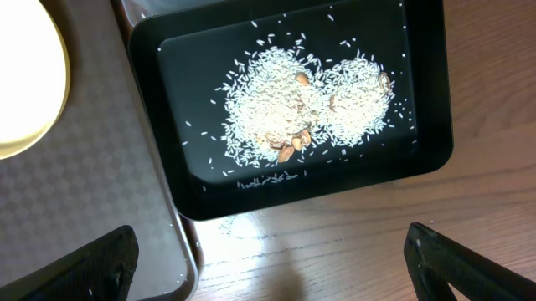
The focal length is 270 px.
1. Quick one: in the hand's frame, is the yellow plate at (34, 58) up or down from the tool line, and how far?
4.3 cm up
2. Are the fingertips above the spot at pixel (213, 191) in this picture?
No
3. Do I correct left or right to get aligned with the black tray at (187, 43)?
Left
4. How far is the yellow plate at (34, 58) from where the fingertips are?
~30.3 cm
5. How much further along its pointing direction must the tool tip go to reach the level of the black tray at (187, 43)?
~21.2 cm
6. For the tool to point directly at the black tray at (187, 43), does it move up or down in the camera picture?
Up
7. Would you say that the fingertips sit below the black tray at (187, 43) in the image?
Yes
